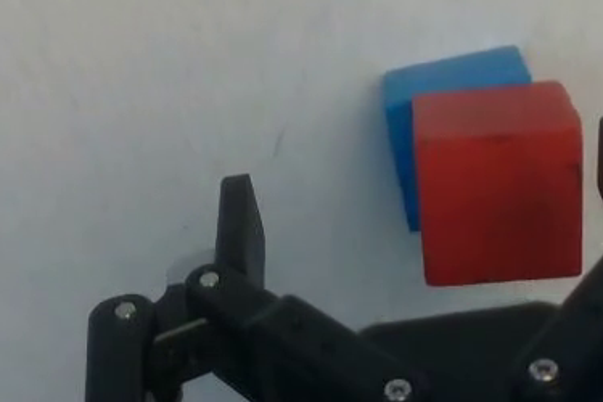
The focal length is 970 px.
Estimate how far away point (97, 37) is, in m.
0.374
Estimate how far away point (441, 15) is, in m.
0.360
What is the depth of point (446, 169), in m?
0.283
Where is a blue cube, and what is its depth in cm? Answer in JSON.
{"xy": [492, 68], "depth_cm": 34.5}
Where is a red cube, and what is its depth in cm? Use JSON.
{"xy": [500, 153], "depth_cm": 28.0}
